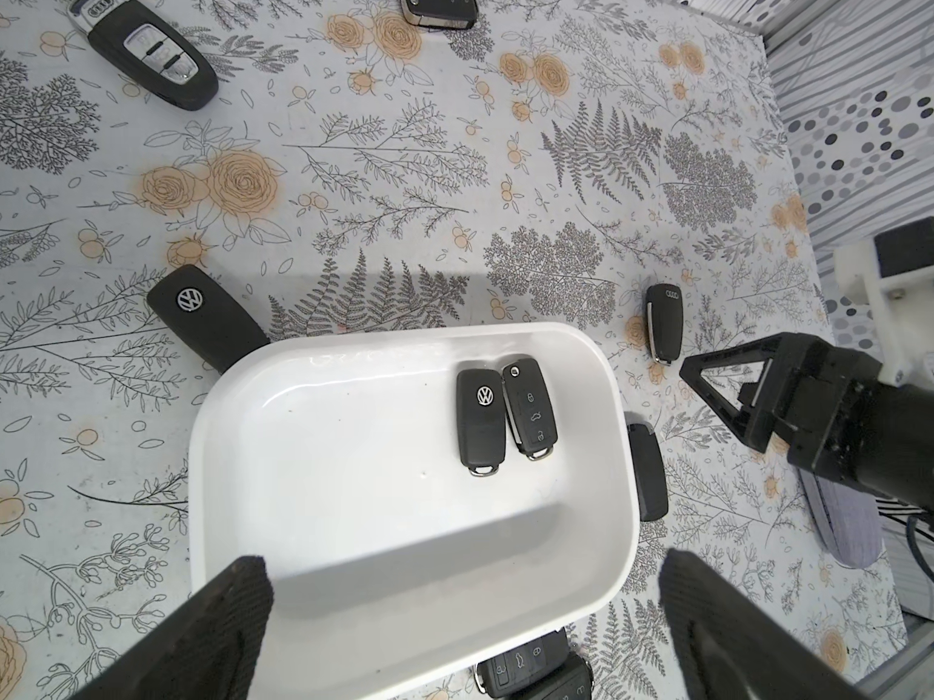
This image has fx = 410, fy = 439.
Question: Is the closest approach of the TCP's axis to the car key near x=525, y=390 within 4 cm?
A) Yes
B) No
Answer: B) No

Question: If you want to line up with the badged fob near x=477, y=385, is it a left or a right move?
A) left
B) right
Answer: B) right

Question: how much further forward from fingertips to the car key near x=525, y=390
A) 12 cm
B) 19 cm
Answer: B) 19 cm

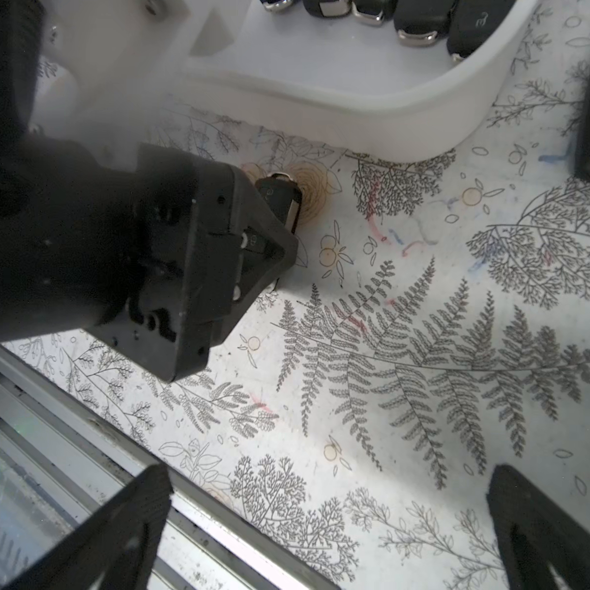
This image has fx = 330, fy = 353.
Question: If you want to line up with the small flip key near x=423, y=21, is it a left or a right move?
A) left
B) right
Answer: B) right

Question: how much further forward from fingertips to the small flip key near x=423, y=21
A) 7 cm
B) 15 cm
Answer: B) 15 cm

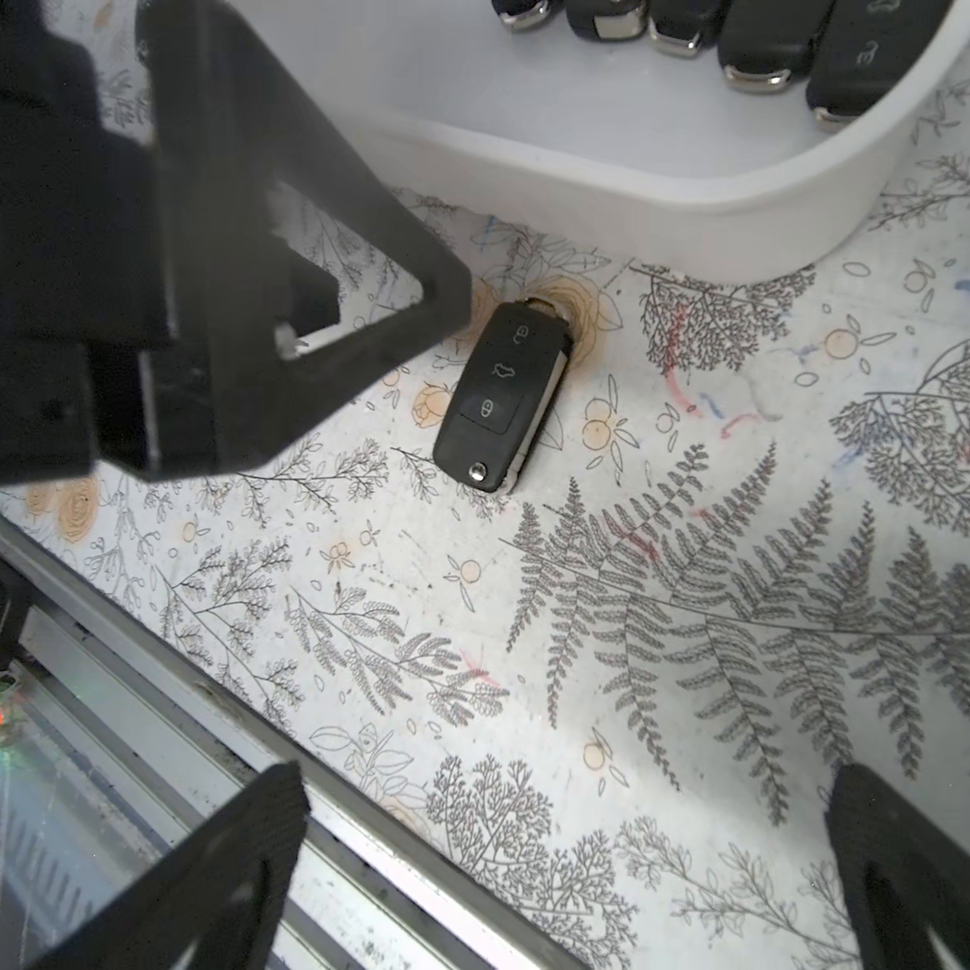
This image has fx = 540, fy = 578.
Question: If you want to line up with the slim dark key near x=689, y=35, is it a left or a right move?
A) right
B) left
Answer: A) right

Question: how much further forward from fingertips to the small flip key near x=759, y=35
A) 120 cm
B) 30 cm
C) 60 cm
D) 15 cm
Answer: D) 15 cm

